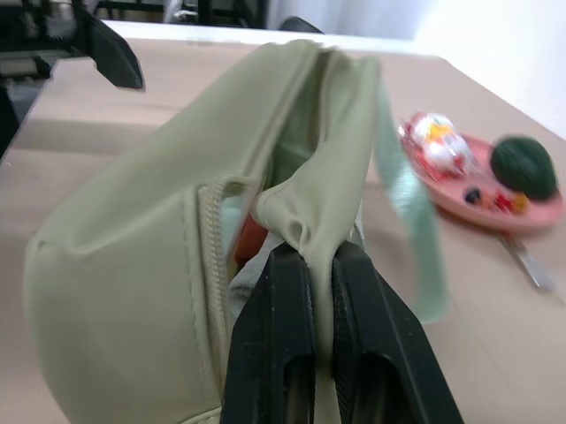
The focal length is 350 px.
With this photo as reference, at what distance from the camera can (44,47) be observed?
8.31 inches

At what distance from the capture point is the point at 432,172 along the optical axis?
1.308 ft

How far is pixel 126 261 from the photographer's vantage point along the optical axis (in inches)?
3.84

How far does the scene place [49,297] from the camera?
0.098m

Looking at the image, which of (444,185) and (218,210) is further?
(444,185)

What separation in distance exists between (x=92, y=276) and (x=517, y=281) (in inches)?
13.52

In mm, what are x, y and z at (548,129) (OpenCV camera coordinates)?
(452, -139, 579)

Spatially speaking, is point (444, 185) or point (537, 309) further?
point (444, 185)

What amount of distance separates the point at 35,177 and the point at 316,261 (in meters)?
0.345

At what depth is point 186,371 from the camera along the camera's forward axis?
0.095 m

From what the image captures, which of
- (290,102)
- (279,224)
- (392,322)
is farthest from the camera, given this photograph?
(290,102)

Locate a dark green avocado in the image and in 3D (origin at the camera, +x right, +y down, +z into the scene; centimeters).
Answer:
(523, 166), at (28.2, -5.3, 39.8)

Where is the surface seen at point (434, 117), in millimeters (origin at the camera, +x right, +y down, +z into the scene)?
(185, -113, 411)

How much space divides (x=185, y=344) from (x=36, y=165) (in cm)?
33.4

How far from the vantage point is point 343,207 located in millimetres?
89

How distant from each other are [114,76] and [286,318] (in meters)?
0.220

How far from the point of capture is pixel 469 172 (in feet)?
1.349

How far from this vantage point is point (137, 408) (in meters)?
0.101
